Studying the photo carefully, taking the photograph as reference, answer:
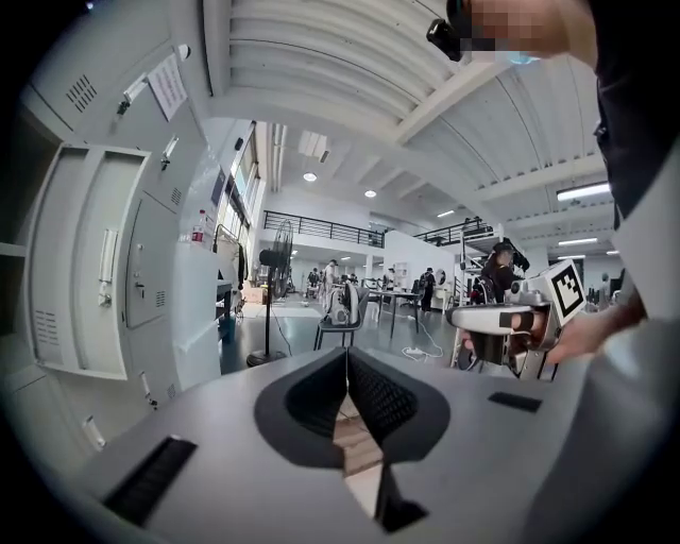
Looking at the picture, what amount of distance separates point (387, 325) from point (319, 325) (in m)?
2.05

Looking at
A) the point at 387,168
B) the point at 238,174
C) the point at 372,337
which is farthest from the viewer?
the point at 387,168

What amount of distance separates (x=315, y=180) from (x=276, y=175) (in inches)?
52.56

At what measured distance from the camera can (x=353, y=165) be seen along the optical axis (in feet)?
14.27

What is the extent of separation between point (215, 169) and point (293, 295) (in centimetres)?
430.2

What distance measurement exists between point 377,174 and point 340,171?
3.913ft

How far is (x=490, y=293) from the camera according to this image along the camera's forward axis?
1.18 m

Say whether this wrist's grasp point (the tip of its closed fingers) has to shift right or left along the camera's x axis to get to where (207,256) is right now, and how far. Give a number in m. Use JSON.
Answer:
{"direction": "left", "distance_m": 0.854}

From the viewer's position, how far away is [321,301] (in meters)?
4.73

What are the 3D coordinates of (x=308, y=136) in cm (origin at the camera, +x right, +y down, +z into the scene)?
(-90.6, -355.2, 347.5)

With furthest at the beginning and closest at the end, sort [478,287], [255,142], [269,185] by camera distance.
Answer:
[269,185] → [255,142] → [478,287]

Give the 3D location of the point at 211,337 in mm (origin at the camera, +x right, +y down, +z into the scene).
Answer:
(-898, 458, 877)

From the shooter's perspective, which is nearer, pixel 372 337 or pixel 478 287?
pixel 478 287

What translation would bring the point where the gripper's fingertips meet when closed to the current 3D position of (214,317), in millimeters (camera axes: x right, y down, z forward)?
(-961, 291, 870)

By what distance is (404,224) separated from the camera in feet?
19.66

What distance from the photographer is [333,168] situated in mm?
4623

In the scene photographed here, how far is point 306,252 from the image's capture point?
5.41m

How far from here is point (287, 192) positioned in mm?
5428

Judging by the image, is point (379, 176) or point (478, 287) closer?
point (478, 287)

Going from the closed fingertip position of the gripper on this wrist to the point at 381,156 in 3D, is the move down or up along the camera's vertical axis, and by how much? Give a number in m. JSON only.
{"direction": "up", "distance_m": 1.378}

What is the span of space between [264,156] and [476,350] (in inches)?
211.31

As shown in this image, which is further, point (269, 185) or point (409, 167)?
point (269, 185)

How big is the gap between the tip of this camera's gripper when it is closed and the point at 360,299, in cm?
150.3

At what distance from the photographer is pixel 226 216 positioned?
8.650ft

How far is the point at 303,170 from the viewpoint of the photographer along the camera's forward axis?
4.84m

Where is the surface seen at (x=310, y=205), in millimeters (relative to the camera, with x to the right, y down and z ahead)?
(-1164, -2362, 5523)

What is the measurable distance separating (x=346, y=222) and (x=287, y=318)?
154.76 inches
